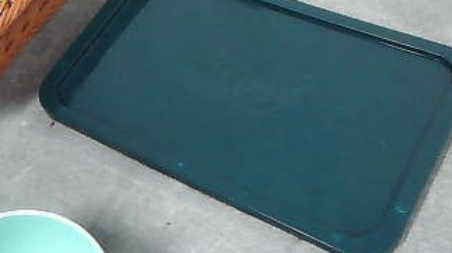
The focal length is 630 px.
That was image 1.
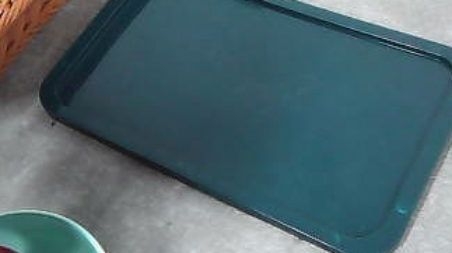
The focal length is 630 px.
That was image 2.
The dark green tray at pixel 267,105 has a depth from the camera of 42.0 centimeters.
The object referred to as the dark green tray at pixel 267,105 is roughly 27.0 centimeters long.
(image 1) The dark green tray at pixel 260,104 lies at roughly 42.2 centimeters from the camera.
